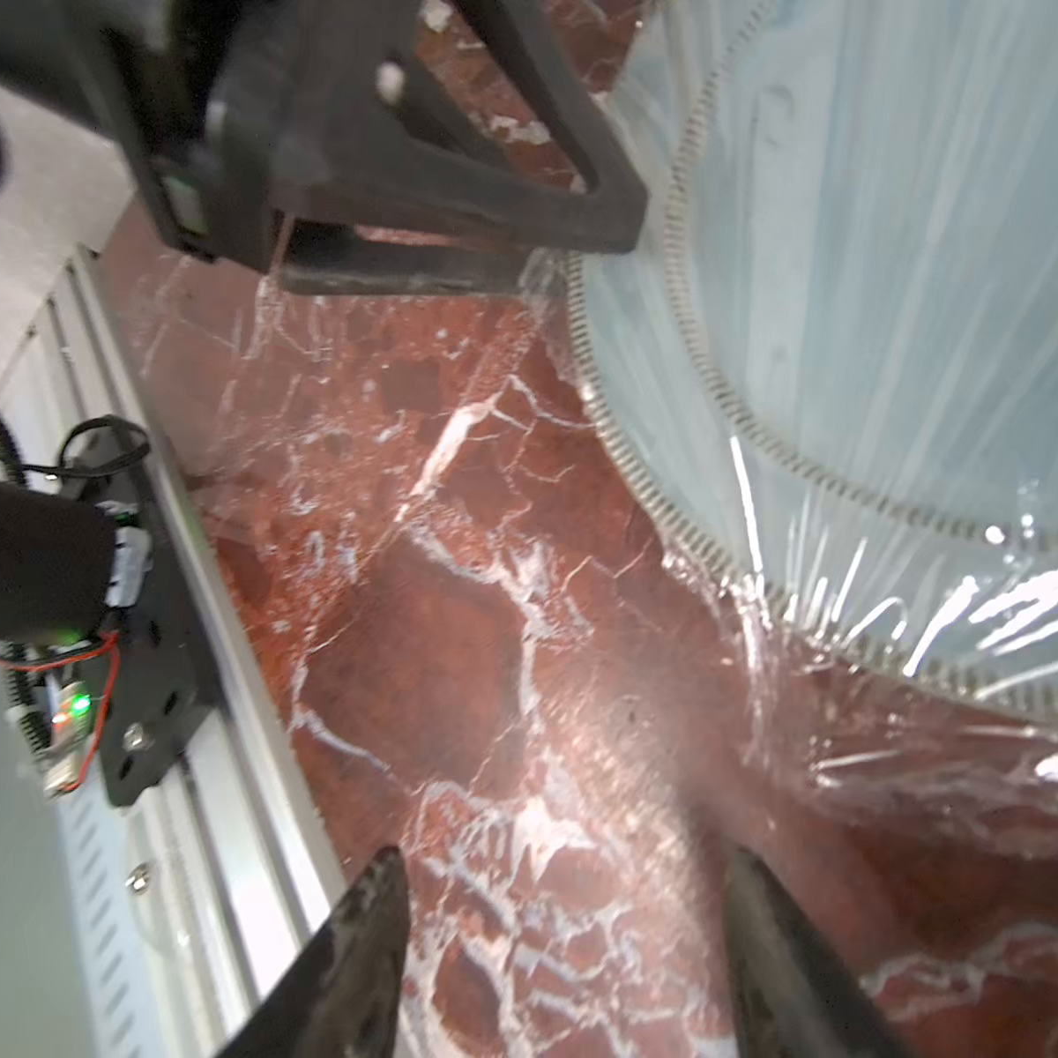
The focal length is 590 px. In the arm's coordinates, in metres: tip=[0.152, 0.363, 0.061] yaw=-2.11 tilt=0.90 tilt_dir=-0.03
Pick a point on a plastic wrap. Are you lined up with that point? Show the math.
Plastic wrap: at (999, 358)
Going straight down, the gripper lands at: (682, 827)
Gap right in the picture ≈ 0.075 m
Gap up in the picture ≈ 0.088 m
Picture right, in the arm's axes = (cos(yaw), sin(yaw)) = (cos(-2.11), sin(-2.11)) = (-0.513, -0.858)
Picture up, in the arm's axes = (-sin(yaw), cos(yaw)) = (0.858, -0.513)
Move = gap right × picture right + gap up × picture up = 0.075 × (-0.513, -0.858) + 0.088 × (0.858, -0.513) = (0.037, -0.109) m
New position = tip + move = (0.152, 0.363) + (0.037, -0.109) = (0.189, 0.254) m
Length of the move = √(0.037² + (-0.109)²) = 0.115 m
Lined up (within 0.02 m)? 0.115 ≥ 0.02, so no
